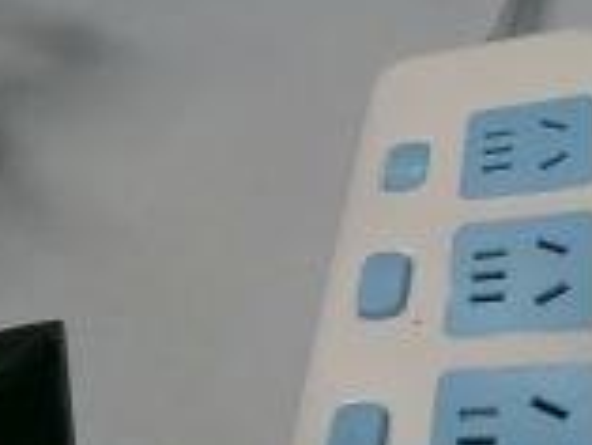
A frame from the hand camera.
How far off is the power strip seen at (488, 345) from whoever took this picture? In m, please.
0.170

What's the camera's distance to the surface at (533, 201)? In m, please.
0.193

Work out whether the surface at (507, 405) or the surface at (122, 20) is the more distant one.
surface at (122, 20)

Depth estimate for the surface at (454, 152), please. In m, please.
0.216

